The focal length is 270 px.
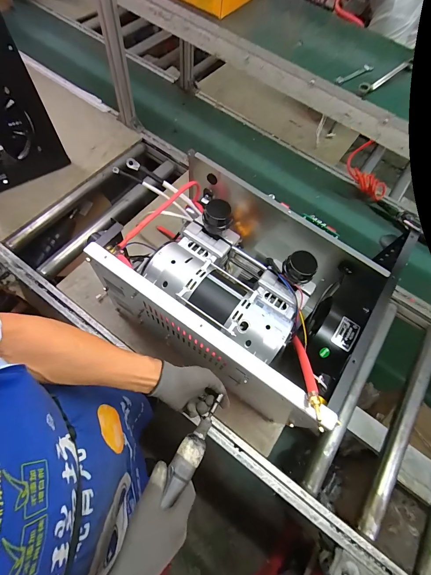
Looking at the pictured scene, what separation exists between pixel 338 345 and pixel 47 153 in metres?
0.982

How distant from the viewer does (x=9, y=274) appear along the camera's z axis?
0.753 meters

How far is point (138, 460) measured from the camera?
64.1cm

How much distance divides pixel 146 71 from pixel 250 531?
2.104 meters

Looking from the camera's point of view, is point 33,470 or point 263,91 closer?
point 33,470

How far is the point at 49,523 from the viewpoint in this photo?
0.245 m

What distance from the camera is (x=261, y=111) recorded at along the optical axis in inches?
53.73

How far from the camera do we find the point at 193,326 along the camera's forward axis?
0.453 meters

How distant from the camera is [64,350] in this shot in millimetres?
380

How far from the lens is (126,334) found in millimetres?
733

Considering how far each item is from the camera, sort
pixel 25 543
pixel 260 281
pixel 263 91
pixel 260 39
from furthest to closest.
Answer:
pixel 263 91, pixel 260 39, pixel 260 281, pixel 25 543

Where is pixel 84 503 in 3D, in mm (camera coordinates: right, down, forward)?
(-168, 277, 351)

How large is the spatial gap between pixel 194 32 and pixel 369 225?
806 mm

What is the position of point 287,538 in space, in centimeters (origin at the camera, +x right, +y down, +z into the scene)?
(28.7, 100.0, 108.7)

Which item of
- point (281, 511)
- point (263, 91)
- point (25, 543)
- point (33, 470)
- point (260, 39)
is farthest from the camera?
point (263, 91)

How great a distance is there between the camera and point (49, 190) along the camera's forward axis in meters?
0.863

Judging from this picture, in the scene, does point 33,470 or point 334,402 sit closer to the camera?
point 33,470

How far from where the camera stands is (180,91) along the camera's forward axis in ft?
4.058

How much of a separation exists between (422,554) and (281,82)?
1.139 metres

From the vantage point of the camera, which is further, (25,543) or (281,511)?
(281,511)

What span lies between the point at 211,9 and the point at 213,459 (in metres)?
1.641

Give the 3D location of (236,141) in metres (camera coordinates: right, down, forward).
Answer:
(0.090, -0.618, 1.151)

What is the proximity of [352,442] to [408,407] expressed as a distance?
1.625 feet
